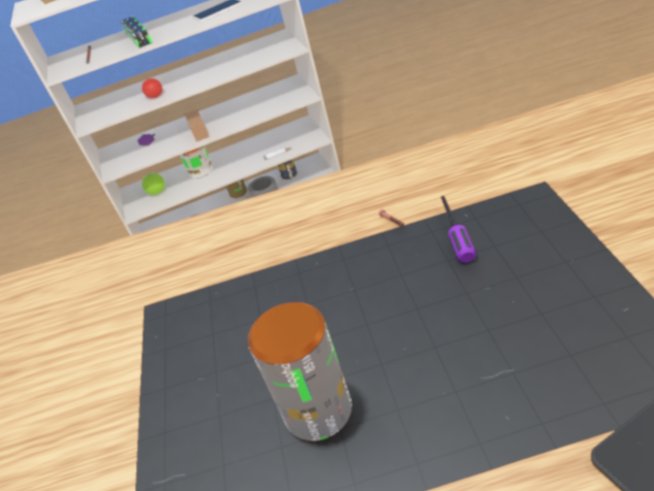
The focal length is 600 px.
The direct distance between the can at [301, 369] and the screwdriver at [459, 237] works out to 28.4 cm.
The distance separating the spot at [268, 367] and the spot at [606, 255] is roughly 39.0 cm.
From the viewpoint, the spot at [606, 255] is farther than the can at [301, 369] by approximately 16.0 cm.
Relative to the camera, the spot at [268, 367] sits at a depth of 47.8 cm.
